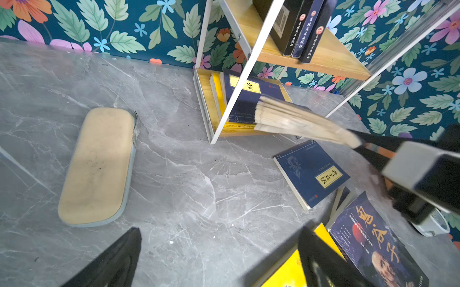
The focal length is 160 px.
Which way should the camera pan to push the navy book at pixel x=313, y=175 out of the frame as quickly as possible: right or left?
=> left
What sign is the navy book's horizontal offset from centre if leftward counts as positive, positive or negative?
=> negative
